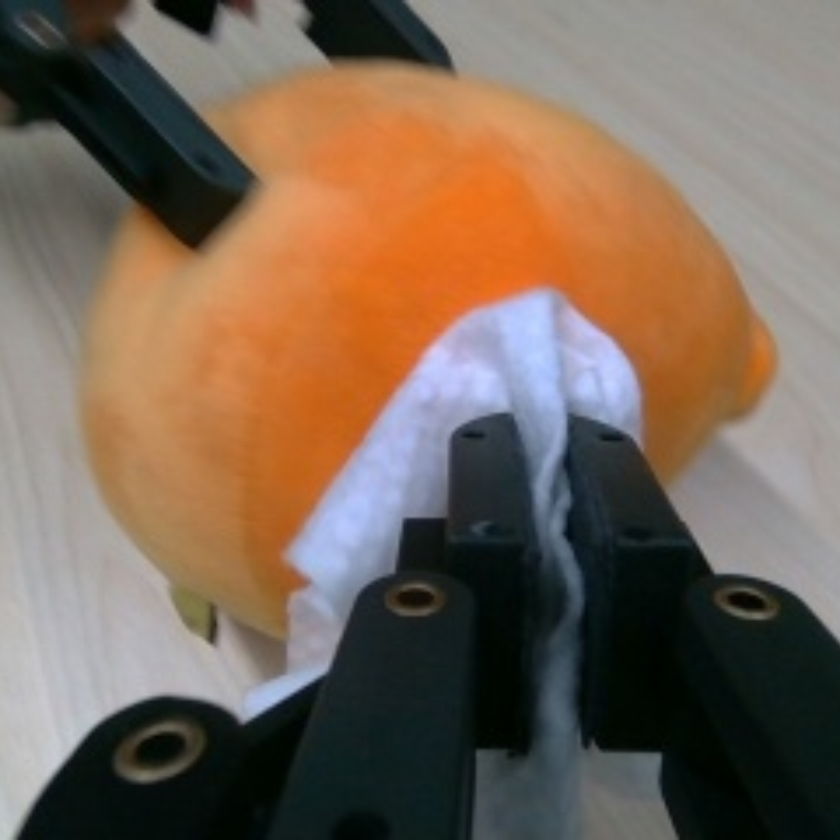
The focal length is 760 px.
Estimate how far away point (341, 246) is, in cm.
12.6
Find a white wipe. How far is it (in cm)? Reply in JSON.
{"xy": [523, 358], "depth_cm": 10.3}
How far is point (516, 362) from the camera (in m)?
0.10
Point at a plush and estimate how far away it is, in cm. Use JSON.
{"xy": [446, 201], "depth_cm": 12.6}
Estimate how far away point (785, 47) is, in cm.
35.9
